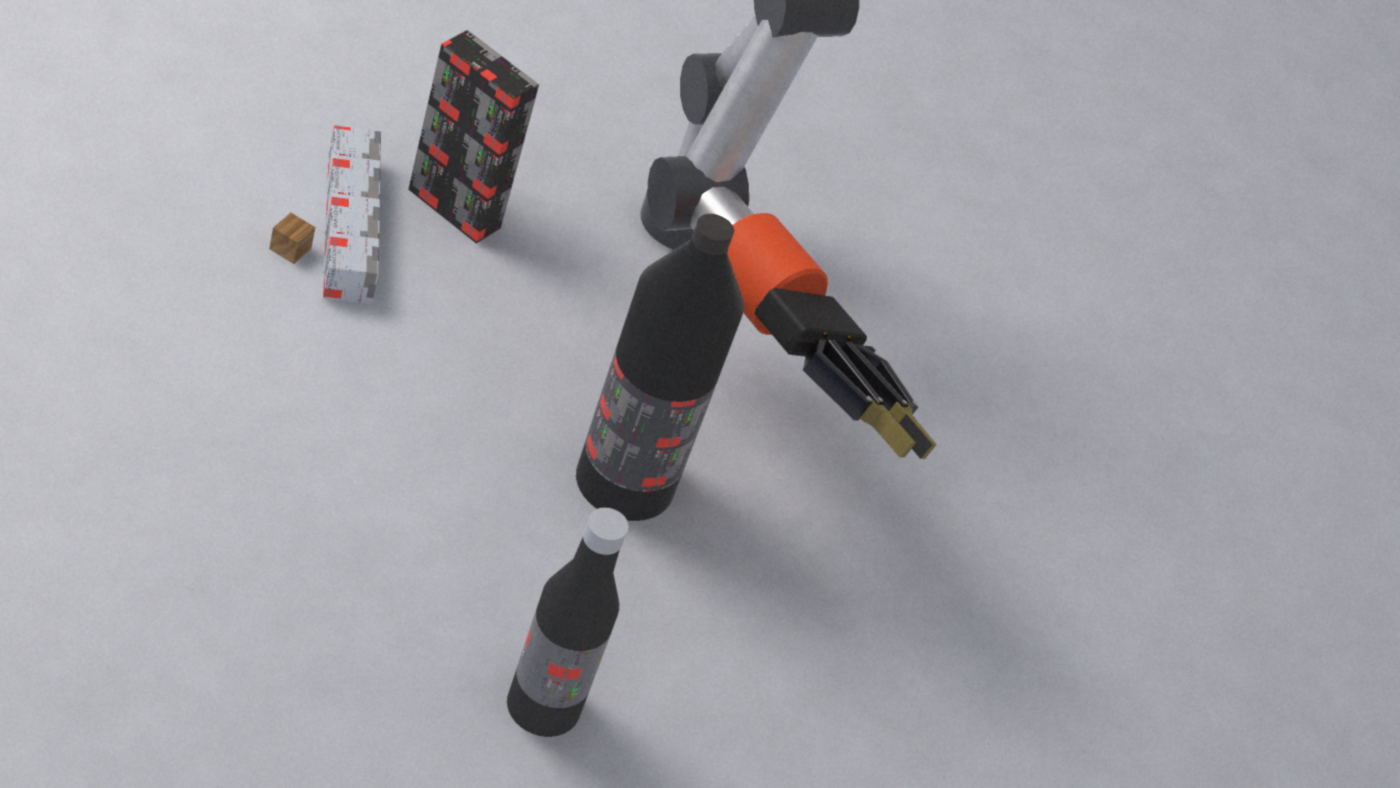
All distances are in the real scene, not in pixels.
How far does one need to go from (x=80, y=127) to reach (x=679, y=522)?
2.195ft

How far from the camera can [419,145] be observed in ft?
7.411

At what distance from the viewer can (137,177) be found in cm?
222.3

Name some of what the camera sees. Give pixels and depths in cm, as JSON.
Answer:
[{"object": "bottle", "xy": [569, 632], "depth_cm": 182.8}]

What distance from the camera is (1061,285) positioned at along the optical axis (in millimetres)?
2445

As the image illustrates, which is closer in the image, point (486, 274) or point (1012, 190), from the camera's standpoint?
point (486, 274)

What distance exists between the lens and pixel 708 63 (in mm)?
2206

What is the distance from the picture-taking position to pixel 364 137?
7.464ft

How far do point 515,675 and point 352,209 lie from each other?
1.686 feet

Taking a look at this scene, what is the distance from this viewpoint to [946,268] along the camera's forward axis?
95.22 inches

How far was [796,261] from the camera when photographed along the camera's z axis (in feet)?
6.682

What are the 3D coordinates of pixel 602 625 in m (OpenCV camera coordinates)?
(-0.073, 0.173, 1.832)

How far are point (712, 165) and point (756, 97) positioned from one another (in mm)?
69

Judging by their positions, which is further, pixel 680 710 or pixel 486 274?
pixel 486 274

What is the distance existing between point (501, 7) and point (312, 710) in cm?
90.3

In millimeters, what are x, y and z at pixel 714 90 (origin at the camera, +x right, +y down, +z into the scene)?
(13, -272, 2201)

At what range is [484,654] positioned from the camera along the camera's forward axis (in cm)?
196.4
